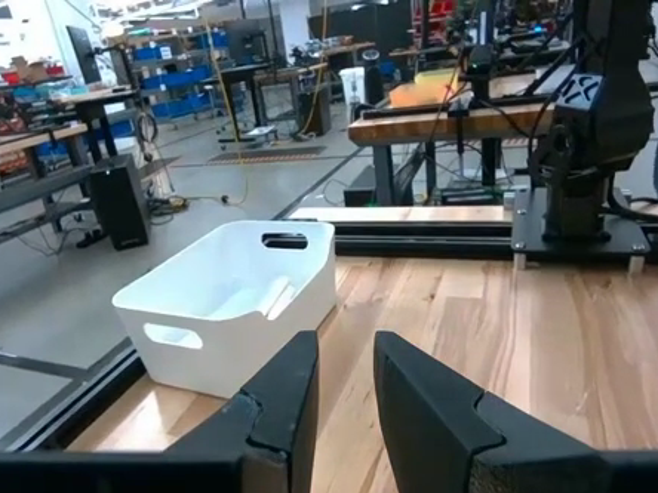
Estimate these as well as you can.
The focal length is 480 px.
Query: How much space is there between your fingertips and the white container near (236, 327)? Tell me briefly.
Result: The gap between the jaw tips and the white container near (236, 327) is about 0.250 m.
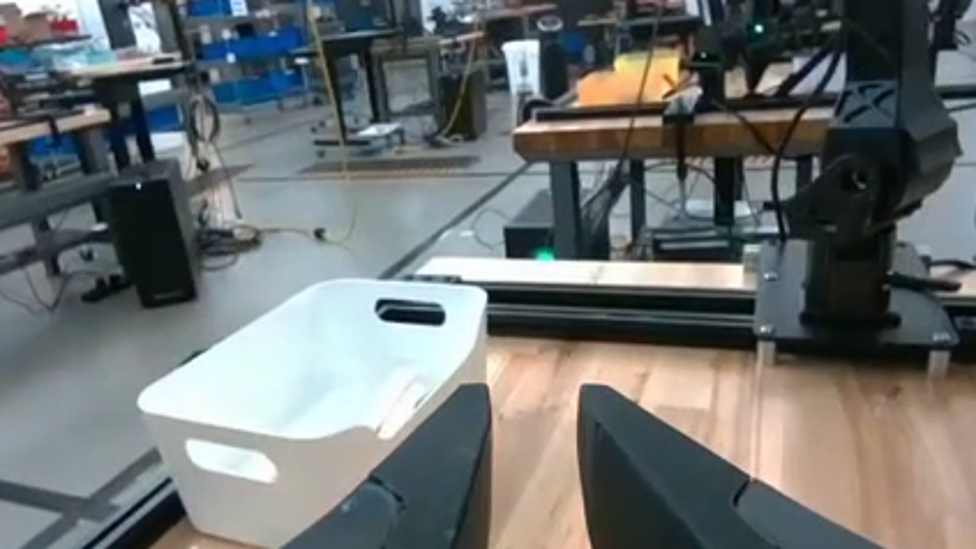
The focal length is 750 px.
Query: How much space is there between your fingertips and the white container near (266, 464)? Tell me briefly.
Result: The gap between the jaw tips and the white container near (266, 464) is about 0.300 m.
